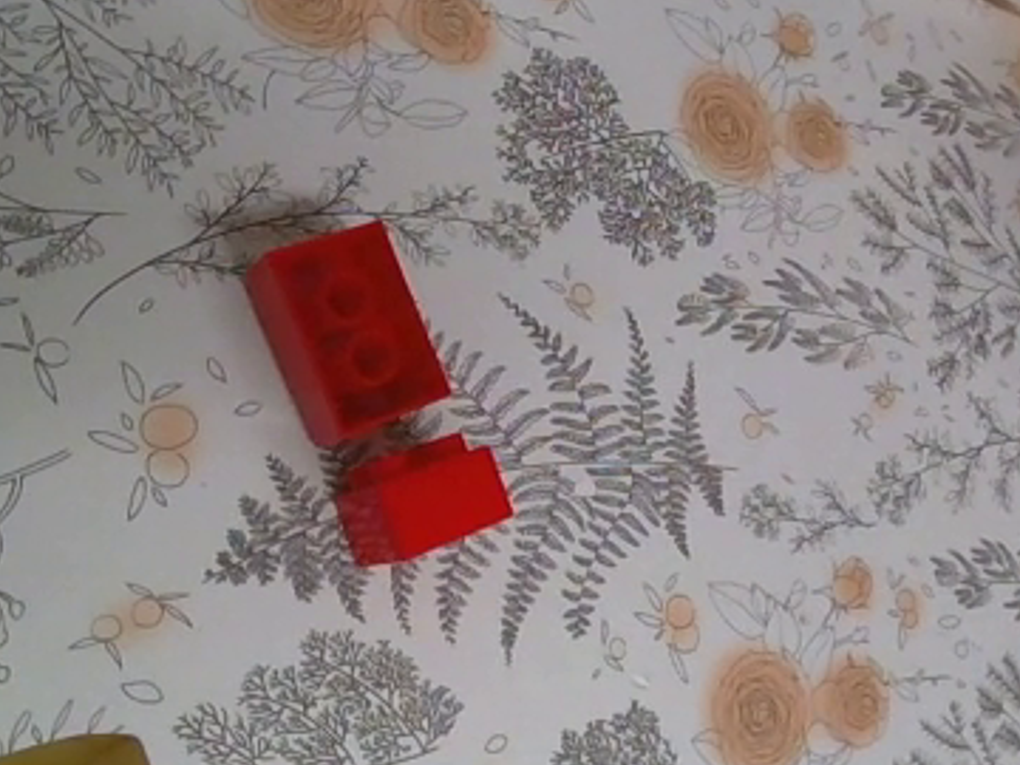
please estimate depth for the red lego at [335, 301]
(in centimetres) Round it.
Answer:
27 cm, roughly.
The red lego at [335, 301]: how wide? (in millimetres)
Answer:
Around 36 mm, I'd say.
